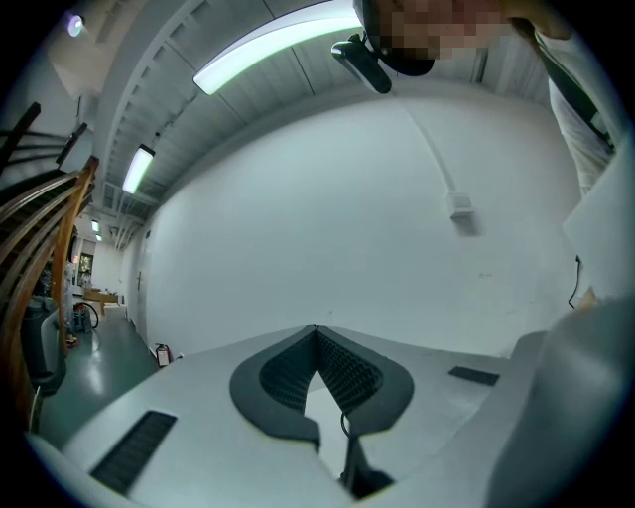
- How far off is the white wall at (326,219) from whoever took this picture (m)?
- 0.616 m.
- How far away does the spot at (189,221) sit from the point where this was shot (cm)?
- 112.0 cm.
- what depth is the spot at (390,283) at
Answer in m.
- 0.478 m.
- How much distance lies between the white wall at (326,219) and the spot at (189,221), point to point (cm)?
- 133.2 cm.
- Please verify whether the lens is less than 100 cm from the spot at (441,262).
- Yes.
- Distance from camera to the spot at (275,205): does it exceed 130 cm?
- No.
